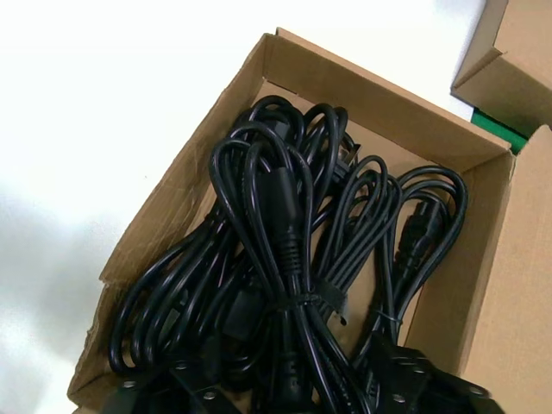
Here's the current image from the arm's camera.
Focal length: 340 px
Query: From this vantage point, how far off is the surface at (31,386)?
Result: roughly 203 mm
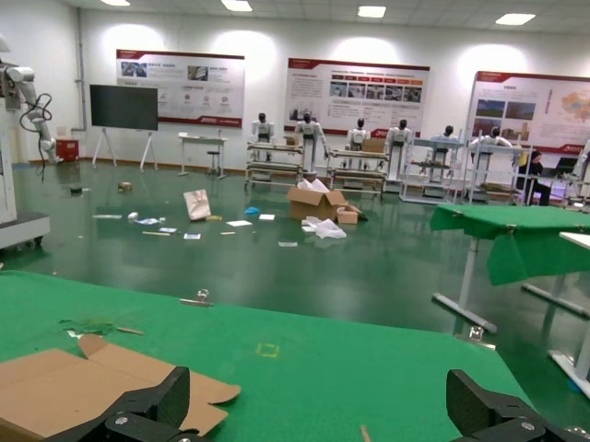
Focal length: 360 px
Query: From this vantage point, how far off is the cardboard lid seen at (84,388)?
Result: roughly 487 mm
